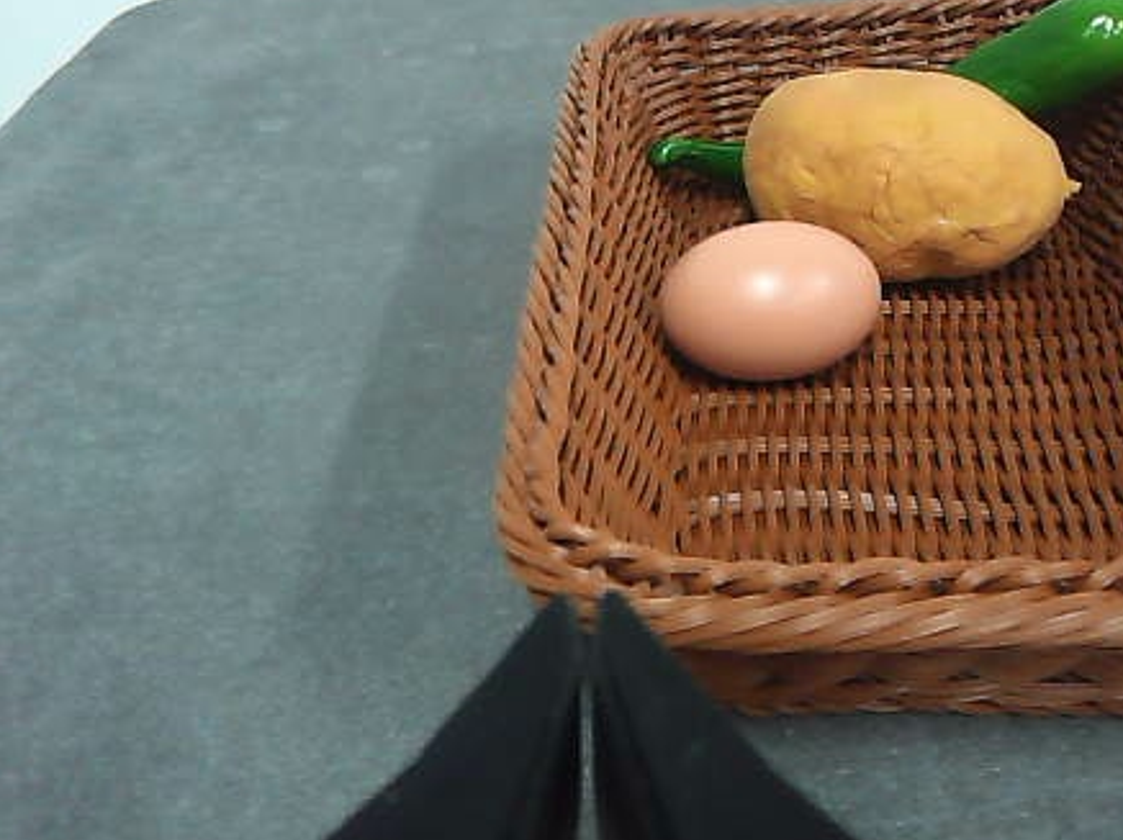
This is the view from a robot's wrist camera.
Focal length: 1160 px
The span of the egg from edge to edge is 5.8 cm.
Measured from the camera, the egg is 30.2 cm away.
The 3D distance between the egg at pixel (764, 301) and the basket at pixel (1090, 481) comes to 9.0 cm.
